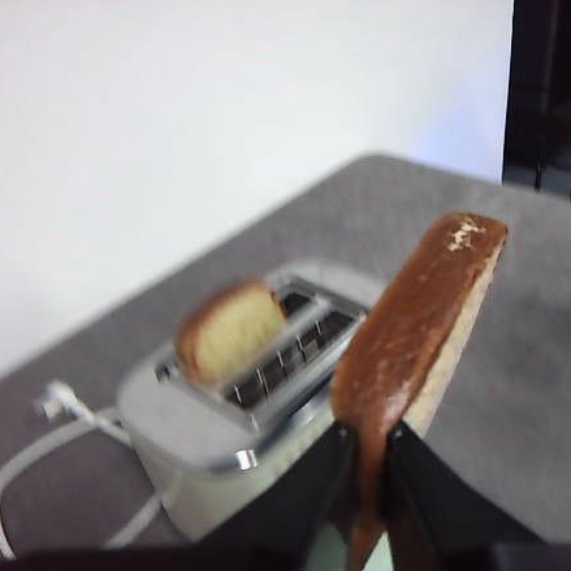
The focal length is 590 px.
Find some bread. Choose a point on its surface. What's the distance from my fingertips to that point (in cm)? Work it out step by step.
Where the fingertips would meet: pixel (368, 432), depth ≈ 13.3 cm
Bread: pixel (230, 331), depth ≈ 50.0 cm
Forward = object depth - fingertip depth = 50.0 - 13.3 = 36.7 cm
Right of the fingertips ≈ -11.7 cm
Down from the fingertips ≈ -1.2 cm
Straight-line distance = √(forward² + right² + down²) = √(36.7² + (-11.7)² + (-1.2)²) = 38.5 cm
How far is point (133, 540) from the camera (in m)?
0.58
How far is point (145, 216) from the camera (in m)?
0.87
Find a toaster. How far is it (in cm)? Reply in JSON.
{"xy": [216, 445], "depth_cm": 43.1}
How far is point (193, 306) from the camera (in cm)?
86.6
